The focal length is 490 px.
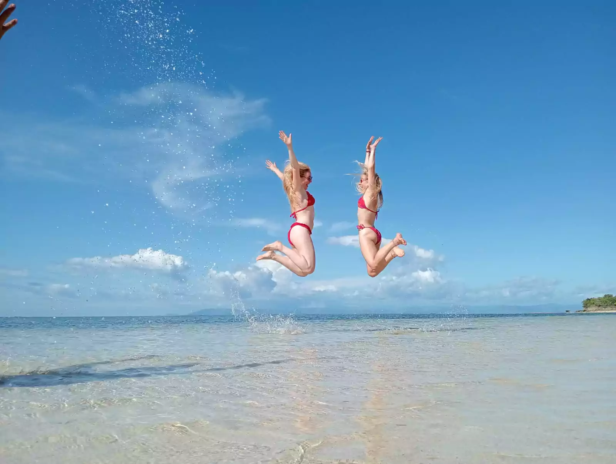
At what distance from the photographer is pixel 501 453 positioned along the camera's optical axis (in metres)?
3.62

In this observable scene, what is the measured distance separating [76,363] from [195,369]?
2683mm

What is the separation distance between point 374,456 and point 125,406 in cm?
315

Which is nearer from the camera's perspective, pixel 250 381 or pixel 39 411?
pixel 39 411

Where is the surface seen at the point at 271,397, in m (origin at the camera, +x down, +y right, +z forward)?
(1.95, -0.43, 5.76)

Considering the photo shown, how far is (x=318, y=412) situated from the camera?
16.3 feet

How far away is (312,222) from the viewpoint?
834 cm

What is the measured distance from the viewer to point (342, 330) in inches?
802

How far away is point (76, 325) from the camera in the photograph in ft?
90.4

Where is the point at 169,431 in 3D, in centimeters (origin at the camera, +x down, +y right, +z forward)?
(180, -125, 441)

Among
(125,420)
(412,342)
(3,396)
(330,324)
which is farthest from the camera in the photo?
(330,324)

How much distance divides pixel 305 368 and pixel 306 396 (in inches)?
90.3

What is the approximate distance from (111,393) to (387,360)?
4.82m

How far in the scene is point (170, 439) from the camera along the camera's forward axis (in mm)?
4156

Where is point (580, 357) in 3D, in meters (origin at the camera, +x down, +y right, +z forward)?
(2.26, 4.91, 8.83)

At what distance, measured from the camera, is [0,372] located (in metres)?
8.27

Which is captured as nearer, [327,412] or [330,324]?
[327,412]

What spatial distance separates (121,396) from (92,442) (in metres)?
1.95

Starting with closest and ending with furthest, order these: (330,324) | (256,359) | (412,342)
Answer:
(256,359), (412,342), (330,324)

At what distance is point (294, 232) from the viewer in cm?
813

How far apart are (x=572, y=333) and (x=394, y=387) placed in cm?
1254

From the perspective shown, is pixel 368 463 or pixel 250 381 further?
pixel 250 381

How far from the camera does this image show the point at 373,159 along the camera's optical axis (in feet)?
26.8
